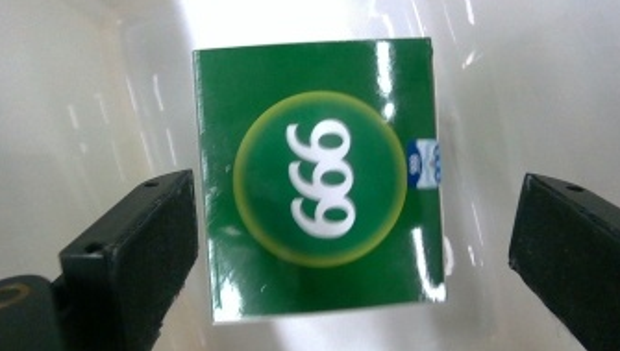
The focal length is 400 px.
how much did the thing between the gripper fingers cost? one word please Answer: unknown
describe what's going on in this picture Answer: a green box with a round emblem and white looping characters on it sits on a shiny, pale surface, seen from above. two black gripper fingers reach in from the left and right sides, with the box between them. there's also a small blue and white sticker on the box's right edge.
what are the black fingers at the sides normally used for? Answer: they're used for gripping and picking things up.
Between the spot at (293, 211) and the spot at (113, 318), what's closest to the camera? Answer: The spot at (113, 318)
In this picture, how far from the camera is the green box at (321, 196)? Measure in centimetres. No need to be exact. Answer: 13 cm
Estimate the camera's range to the spot at (265, 220). Measure in centimetres. No need to be exact. Answer: 13 cm
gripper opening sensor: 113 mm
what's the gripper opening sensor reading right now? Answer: 113 mm
